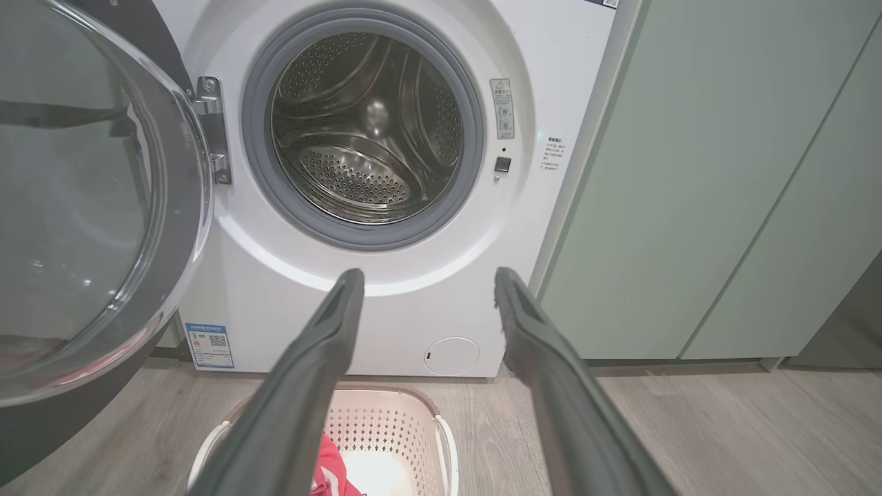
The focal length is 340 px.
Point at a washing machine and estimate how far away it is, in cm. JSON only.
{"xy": [402, 104], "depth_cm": 46.9}
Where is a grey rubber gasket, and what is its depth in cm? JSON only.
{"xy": [347, 19], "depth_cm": 40.4}
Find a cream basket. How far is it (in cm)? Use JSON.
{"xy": [387, 429], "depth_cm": 54.9}
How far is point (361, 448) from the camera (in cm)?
55.8
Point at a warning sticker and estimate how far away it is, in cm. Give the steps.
Position in the image: (500, 87)
Opposite edges: (500, 79), (507, 138)
Span in the image = sqrt((507 - 500)^2 + (138 - 79)^2) = 59 px
True span: about 8.1 cm
Distance = focal length * true span / span in the image = 340 * 8.1 / 59 = 46.7 cm
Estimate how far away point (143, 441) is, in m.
0.532
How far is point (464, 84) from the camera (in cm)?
45.4
